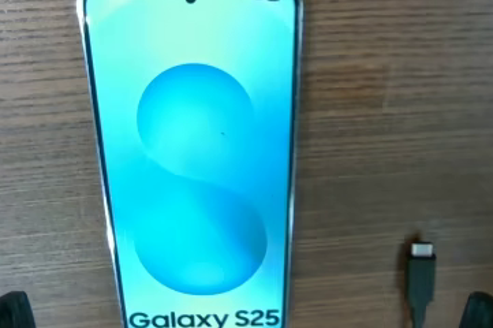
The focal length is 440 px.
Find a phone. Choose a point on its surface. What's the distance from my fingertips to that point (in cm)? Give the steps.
Where the fingertips would meet: at (247, 316), depth ≈ 9.5 cm
Phone: at (191, 41), depth ≈ 14.4 cm
Forward = object depth − fingertip depth = 14.4 − 9.5 = 4.9 cm
Right of the fingertips ≈ -1.9 cm
Down from the fingertips ≈ -7.2 cm
Total distance = √(forward² + right² + down²) = √(4.9² + (-1.9)² + (-7.2)²) = 8.9 cm
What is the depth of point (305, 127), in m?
0.166
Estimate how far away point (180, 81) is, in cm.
14.9
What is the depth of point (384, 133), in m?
0.170
